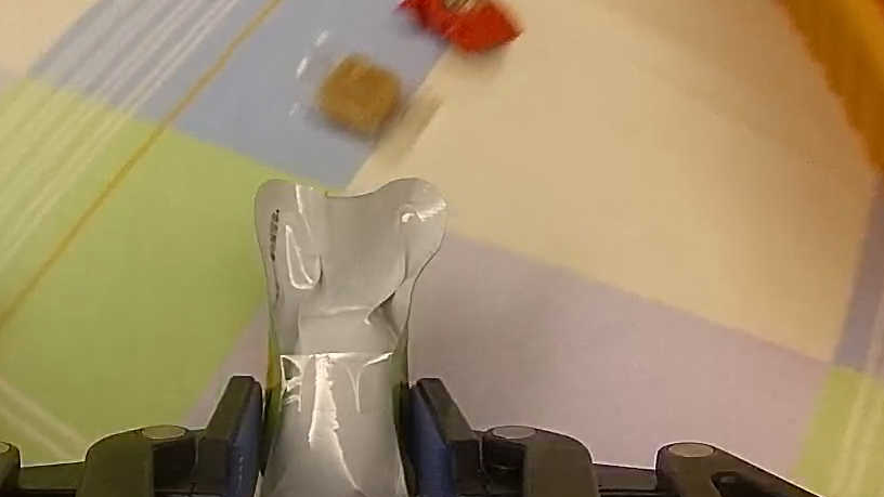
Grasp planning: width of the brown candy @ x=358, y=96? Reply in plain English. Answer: Approximately 2.4cm.
